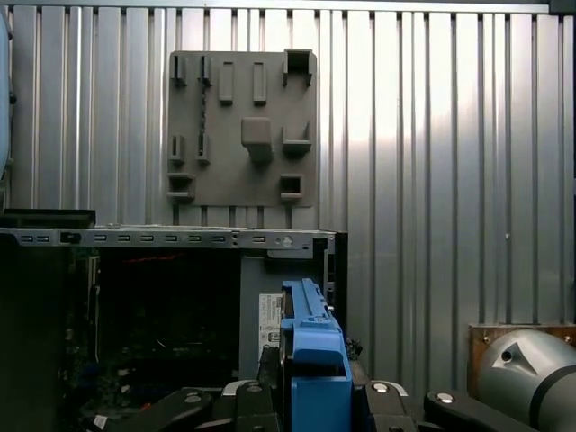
### What is the depth value of the point at x=116, y=198? Roughly is fine. Say it as you would aloud.
Fifty centimetres

### If you measured from the camera, would the disk at x=315, y=355 or the point at x=383, y=284 be closer?
The disk at x=315, y=355

### Please tell me whether the point at x=193, y=230 or the point at x=505, y=81 is farther from the camera.
The point at x=505, y=81

